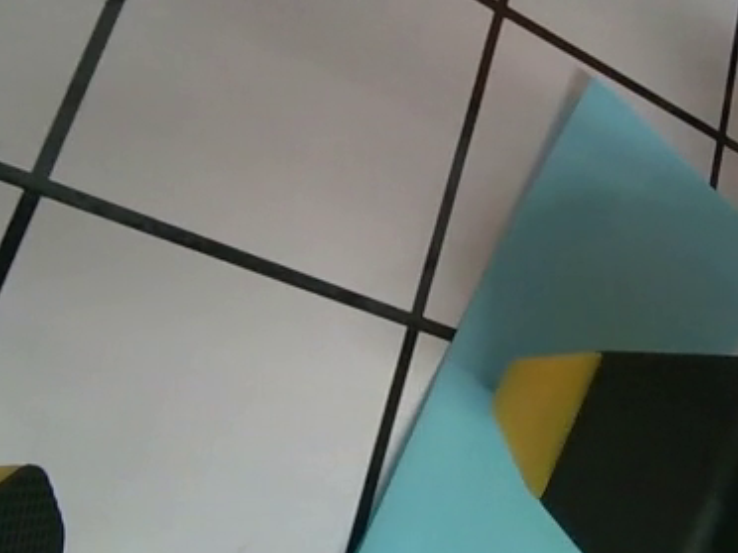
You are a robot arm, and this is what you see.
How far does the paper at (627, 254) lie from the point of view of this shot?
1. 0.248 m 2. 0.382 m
1.
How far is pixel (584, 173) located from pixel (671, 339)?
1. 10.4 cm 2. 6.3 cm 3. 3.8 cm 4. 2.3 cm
2.
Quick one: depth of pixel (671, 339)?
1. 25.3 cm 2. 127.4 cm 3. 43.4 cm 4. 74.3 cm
1.
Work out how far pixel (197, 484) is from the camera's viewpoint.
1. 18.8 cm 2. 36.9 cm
1.
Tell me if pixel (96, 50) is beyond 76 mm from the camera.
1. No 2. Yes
2.
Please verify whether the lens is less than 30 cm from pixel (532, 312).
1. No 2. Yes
2.
